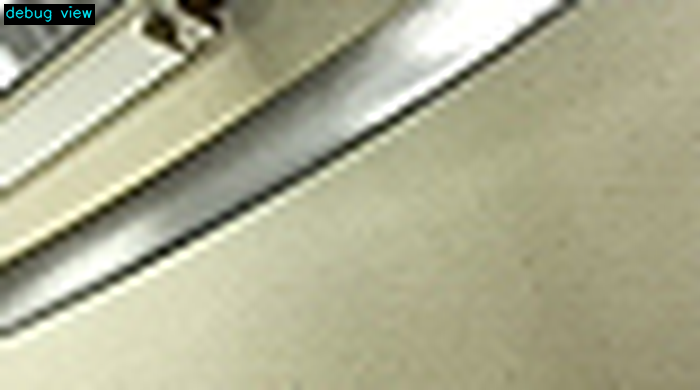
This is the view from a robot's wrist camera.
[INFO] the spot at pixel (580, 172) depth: 29.6 inches
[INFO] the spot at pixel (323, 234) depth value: 34.8 inches
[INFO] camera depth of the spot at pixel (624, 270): 28.2 inches
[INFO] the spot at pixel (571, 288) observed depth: 29.1 inches
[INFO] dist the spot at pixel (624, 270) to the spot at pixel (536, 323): 3.8 inches
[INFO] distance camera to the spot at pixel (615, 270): 28.4 inches
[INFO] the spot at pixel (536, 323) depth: 29.5 inches
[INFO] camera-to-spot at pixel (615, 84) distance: 29.4 inches
